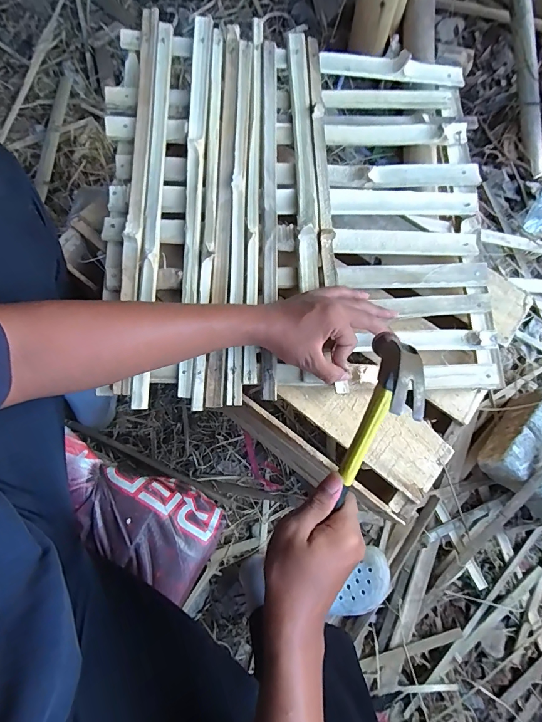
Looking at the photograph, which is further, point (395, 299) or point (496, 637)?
point (496, 637)

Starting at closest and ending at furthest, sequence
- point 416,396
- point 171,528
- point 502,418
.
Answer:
1. point 416,396
2. point 171,528
3. point 502,418

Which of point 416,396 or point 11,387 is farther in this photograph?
point 11,387

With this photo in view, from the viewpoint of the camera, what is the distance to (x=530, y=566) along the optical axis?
74.9 cm

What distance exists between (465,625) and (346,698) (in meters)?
0.38

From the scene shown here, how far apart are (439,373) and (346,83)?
0.44 m

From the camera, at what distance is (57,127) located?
91.6 cm

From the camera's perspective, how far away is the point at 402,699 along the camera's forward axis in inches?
26.26

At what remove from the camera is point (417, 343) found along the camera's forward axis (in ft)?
1.56

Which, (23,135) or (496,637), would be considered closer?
(496,637)

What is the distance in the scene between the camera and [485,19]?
99.7 centimetres

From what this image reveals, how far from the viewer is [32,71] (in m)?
0.95

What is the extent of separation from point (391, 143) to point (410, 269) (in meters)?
0.20

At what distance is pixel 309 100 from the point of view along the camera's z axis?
538mm

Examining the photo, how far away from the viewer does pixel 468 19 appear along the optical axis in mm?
1006

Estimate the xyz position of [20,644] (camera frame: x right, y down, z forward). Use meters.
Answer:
(-0.170, 0.193, 0.243)

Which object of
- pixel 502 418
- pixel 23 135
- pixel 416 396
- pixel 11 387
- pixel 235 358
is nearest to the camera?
pixel 416 396

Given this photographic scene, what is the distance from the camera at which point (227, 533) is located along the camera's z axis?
754 millimetres

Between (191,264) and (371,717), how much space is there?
0.62 metres

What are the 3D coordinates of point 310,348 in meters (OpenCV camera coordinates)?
(0.044, -0.013, 0.427)

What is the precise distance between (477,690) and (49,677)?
81.4 centimetres

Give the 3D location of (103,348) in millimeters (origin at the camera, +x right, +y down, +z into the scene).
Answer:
(-155, -11, 345)

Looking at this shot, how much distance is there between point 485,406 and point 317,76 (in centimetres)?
68.3
